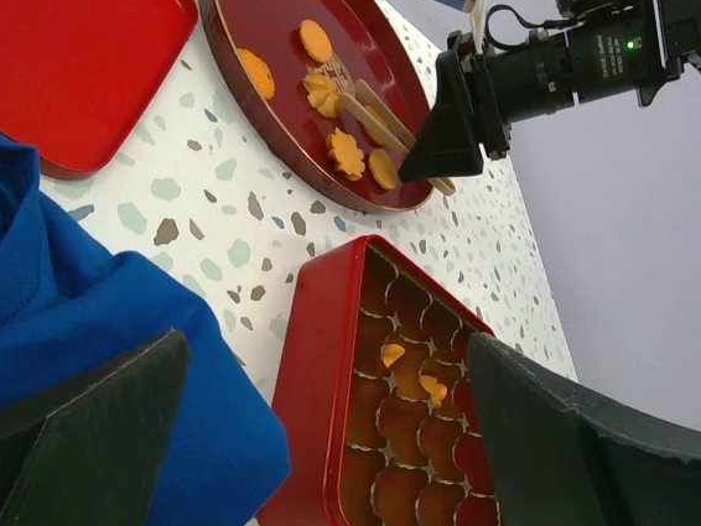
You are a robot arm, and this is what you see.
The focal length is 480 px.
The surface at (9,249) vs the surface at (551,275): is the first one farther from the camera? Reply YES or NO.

NO

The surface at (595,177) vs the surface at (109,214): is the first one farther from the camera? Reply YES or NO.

YES

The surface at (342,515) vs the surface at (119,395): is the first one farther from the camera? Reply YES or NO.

YES

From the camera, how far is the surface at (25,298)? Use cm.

15.7 cm

